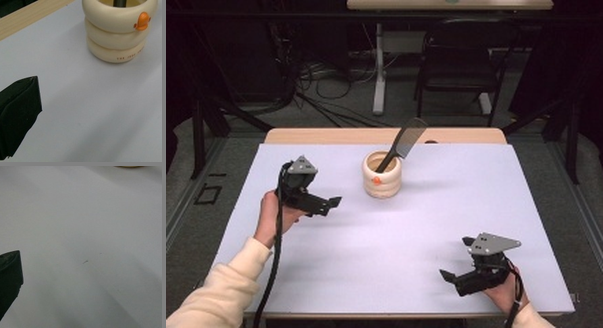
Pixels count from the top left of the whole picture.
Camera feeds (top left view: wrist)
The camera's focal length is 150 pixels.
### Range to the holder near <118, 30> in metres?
around 0.177 meters

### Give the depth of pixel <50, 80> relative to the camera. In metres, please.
around 0.248 meters

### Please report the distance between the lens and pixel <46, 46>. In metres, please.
around 0.288 meters

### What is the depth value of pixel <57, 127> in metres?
around 0.207 meters

